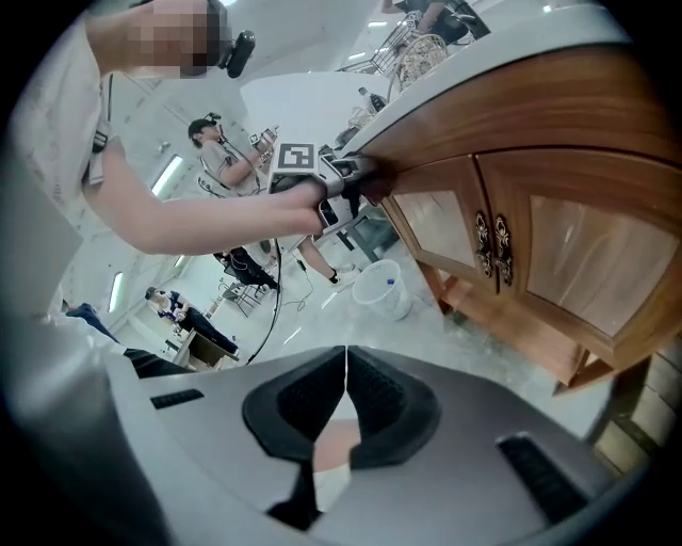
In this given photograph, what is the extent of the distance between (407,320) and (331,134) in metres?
3.567

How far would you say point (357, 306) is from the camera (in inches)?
44.47

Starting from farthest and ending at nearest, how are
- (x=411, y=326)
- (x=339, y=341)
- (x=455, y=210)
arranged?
(x=339, y=341) → (x=411, y=326) → (x=455, y=210)

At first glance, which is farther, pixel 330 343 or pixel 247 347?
pixel 247 347

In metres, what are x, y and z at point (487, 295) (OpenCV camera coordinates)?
(0.510, 0.093, 0.466)

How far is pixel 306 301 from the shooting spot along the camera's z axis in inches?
69.31

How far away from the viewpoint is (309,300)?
1727 mm

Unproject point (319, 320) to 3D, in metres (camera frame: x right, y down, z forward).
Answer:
(-0.228, 0.439, 1.361)

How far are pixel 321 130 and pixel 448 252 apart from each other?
3590 mm

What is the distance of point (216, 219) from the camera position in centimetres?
16.4

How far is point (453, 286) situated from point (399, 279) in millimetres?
236

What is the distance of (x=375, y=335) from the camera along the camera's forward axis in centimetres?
87.6

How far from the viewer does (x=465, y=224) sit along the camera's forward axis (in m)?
0.215

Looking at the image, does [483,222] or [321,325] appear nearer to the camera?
[483,222]

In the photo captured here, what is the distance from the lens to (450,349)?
0.560m

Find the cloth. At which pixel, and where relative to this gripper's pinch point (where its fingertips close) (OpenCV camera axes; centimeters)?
[369,182], offset (5.0, -21.1, 16.3)

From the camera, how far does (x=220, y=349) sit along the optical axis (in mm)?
1853

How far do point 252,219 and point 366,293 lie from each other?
76.4 centimetres
